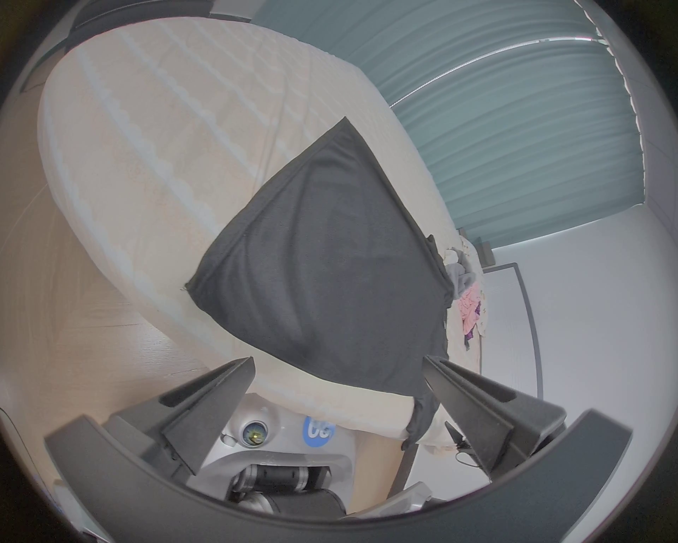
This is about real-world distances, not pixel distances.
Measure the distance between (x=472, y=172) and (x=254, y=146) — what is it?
1.776 meters

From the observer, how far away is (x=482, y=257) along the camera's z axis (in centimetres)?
162.1

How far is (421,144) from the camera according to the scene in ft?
4.078

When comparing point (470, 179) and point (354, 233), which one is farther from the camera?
point (470, 179)

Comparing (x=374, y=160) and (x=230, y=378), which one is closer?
(x=230, y=378)

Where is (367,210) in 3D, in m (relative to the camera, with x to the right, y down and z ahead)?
(0.050, -0.107, 0.311)

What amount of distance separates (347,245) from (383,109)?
99.5cm

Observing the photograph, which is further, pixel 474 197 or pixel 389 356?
pixel 474 197

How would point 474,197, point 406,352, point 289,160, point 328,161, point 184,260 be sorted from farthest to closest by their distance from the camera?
point 474,197, point 406,352, point 328,161, point 289,160, point 184,260

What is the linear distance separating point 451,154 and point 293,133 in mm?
1595

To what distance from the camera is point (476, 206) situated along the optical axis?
1444 mm

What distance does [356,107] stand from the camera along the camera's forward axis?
0.460 meters

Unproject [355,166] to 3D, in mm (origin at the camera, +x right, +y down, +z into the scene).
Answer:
(32, -202, 322)

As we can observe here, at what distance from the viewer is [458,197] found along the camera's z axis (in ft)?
4.760

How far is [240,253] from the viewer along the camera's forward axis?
146mm

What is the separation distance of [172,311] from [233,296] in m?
0.050

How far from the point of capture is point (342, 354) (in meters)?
0.200

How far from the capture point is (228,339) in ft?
0.428

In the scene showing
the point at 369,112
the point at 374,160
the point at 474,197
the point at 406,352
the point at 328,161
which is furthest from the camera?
the point at 474,197

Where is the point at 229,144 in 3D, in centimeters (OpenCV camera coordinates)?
(-11.7, -13.6, 15.4)

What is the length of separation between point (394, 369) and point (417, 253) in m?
0.298

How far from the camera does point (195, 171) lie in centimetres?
12.8

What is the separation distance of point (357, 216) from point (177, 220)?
9.39 inches
